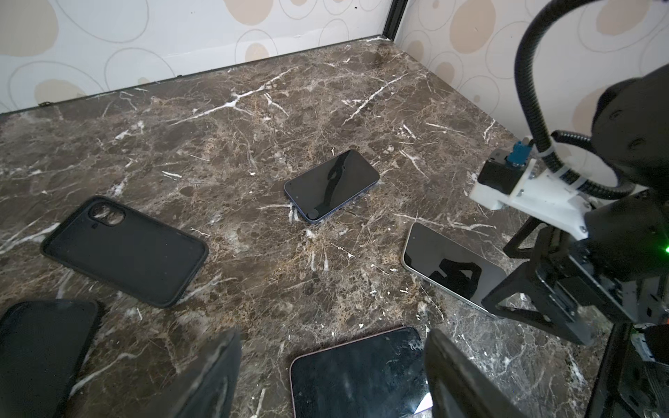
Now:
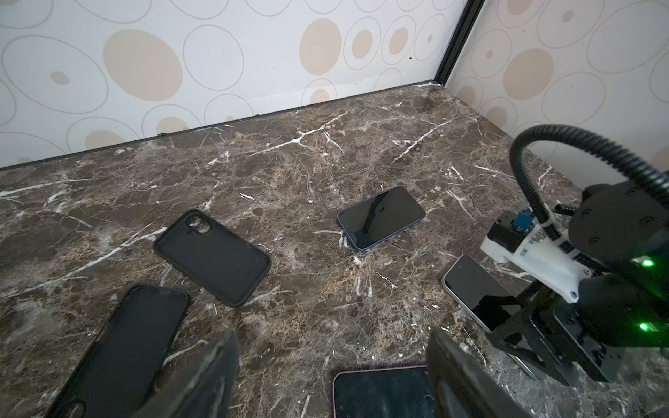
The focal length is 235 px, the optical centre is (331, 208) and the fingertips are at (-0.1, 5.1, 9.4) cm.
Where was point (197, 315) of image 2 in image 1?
[115, 324]
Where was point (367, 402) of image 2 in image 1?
[327, 382]
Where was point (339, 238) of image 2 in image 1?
[288, 211]
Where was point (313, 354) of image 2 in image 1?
[266, 343]
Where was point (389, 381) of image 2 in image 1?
[351, 355]
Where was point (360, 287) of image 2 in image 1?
[315, 262]
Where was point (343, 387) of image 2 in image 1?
[301, 371]
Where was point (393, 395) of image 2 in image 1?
[355, 368]
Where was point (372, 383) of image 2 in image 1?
[332, 361]
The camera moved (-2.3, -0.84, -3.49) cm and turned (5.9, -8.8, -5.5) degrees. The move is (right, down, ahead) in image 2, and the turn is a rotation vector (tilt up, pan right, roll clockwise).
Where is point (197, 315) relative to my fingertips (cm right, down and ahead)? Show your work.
Match in image 1: (115, 324)
Lens distortion: small
With the camera's turn undone = (115, 324) rotated by (-5.9, 8.8, 5.5) degrees = (155, 321)
Shift in x = 155 - 197 = -42 px
Pixels from centre = 155 - 331 = -176 px
Depth = (focal length * move right - pixels from centre * move ahead) / shift = (235 * (-2.3) - (-176) * (-3.49)) / (-42) = (-540.5 - 614.24) / (-42) = -1154.74 / (-42) = 27.5 cm
Right of the camera: about -15.8 cm
Down from the camera: about 11.6 cm
From the fingertips = (right, down, depth) - fingertips = (-15.8, 11.6, 27.5) - (-0.1, 5.1, 9.4) = (-15.7, 6.5, 18.1) cm
Would the fingertips close on that exact spot? no
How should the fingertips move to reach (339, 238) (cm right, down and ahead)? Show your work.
Match in image 1: (288, 211)
Lens distortion: small
With the camera's turn undone = (288, 211) rotated by (-5.9, 8.8, 5.5) degrees = (323, 233)
Shift in x = 323 - 339 = -16 px
Pixels from centre = 323 - 331 = -8 px
Depth = (focal length * move right - pixels from centre * move ahead) / shift = (235 * (-2.3) - (-8) * (-3.49)) / (-16) = (-540.5 - 27.92) / (-16) = -568.42 / (-16) = 35.5 cm
Right of the camera: about 1.2 cm
Down from the camera: about 4.1 cm
From the fingertips = (right, down, depth) - fingertips = (1.2, 4.1, 35.5) - (-0.1, 5.1, 9.4) = (1.3, -1.0, 26.1) cm
Would the fingertips close on that exact spot? no
